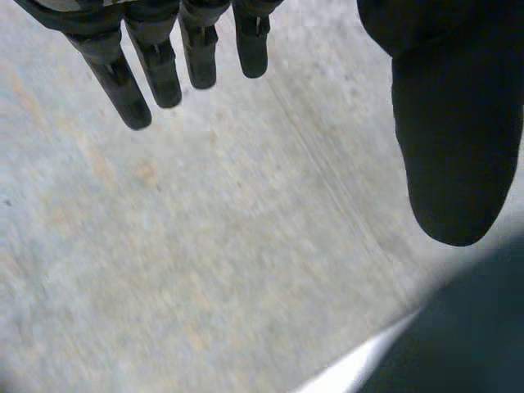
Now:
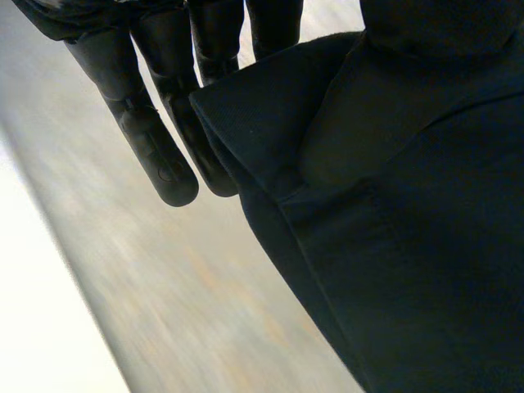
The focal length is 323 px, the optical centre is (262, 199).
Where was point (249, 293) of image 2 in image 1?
[91, 140]
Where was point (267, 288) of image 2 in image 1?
[113, 138]
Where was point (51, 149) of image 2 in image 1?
out of view
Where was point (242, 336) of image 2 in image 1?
[75, 186]
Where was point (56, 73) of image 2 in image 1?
out of view
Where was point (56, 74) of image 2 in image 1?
out of view
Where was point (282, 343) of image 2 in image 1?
[121, 198]
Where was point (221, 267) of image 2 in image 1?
[60, 106]
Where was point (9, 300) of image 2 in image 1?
out of view
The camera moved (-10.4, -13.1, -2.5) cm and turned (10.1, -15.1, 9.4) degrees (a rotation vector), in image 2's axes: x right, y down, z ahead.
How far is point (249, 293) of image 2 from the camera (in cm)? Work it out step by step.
Match in image 1: (91, 140)
Lens distortion: small
Corrected for the turn = (91, 140) rotated by (-10.1, 15.1, -9.4) degrees = (188, 220)
Shift in y = 220 - 293 = -73 px
Pixels from centre = 220 - 199 = 21 px
Depth = (focal length * move down - pixels from centre * move ahead) / shift = (323 * (-13.1) - 21 * (-2.5)) / (-73) = (-4231.3 - (-52.5)) / (-73) = -4178.8 / (-73) = 57.2 cm
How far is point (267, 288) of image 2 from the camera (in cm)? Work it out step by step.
Match in image 1: (113, 138)
Lens distortion: small
Corrected for the turn = (113, 138) rotated by (-10.1, 15.1, -9.4) degrees = (205, 214)
Shift in y = 214 - 288 = -74 px
Pixels from centre = 214 - 199 = 15 px
Depth = (focal length * move down - pixels from centre * move ahead) / shift = (323 * (-13.1) - 15 * (-2.5)) / (-74) = (-4231.3 - (-37.5)) / (-74) = -4193.8 / (-74) = 56.7 cm
